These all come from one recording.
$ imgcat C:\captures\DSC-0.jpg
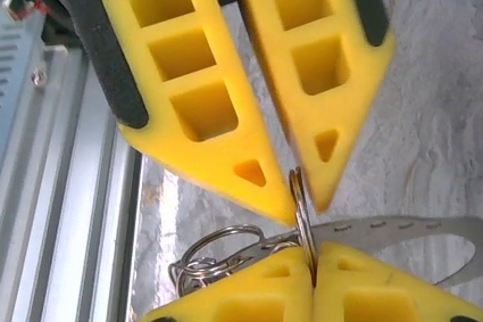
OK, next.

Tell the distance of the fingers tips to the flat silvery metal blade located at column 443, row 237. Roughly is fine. 206 millimetres
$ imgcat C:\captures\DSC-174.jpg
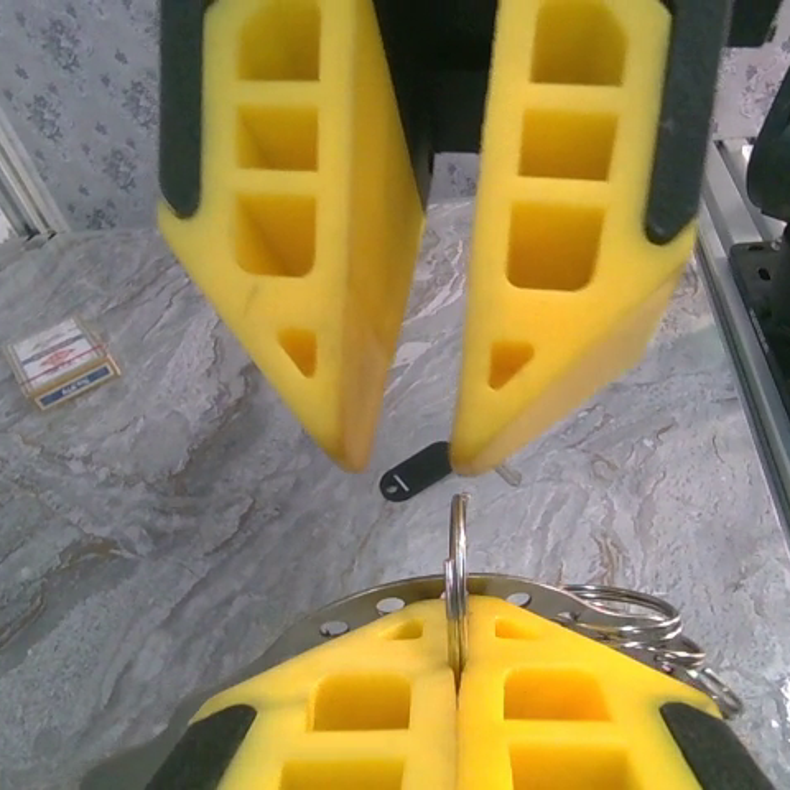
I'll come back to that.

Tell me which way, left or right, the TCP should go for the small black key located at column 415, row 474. left
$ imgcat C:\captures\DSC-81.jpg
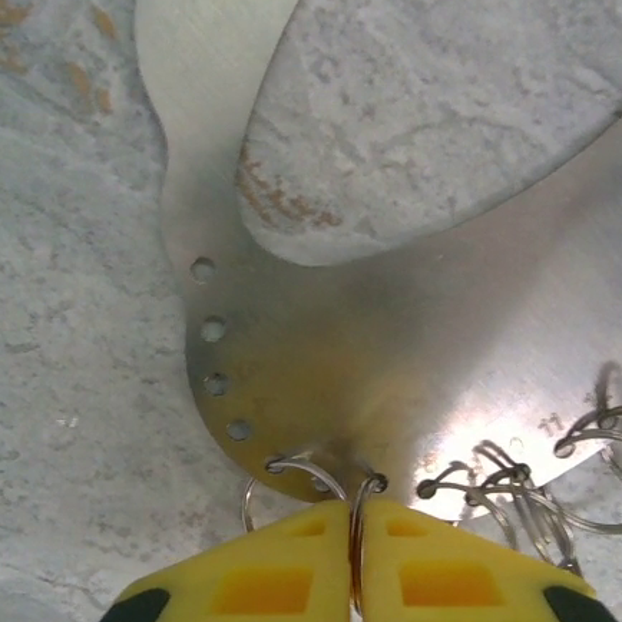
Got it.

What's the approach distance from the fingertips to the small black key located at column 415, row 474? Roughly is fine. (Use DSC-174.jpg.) 228 millimetres
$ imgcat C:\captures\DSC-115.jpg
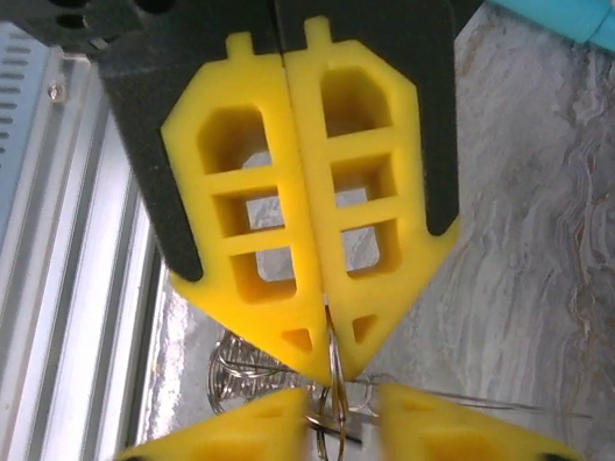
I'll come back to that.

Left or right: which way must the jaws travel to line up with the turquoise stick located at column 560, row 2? right
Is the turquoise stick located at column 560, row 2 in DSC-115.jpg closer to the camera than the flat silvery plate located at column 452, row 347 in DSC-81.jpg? nope
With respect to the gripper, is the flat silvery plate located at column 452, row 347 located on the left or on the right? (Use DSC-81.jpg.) right
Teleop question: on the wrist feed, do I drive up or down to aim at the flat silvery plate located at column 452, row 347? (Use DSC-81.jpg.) up
